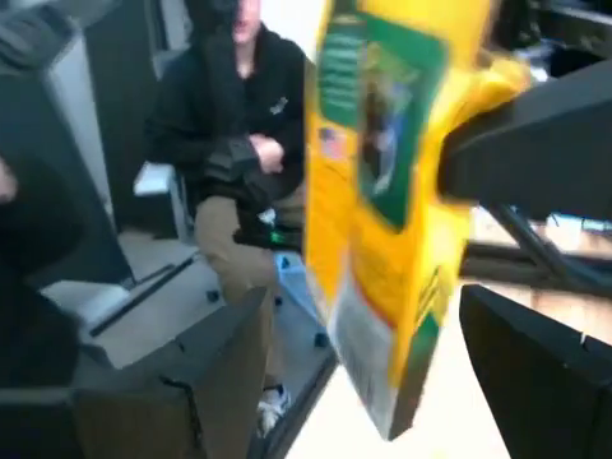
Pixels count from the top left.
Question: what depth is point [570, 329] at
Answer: Looks like 7 cm.

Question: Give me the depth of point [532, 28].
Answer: It's roughly 12 cm from the lens.

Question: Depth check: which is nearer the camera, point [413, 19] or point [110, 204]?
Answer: Point [413, 19] is nearer the lens.

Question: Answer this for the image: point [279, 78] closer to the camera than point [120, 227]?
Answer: Yes.

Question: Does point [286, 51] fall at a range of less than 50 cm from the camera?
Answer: No.

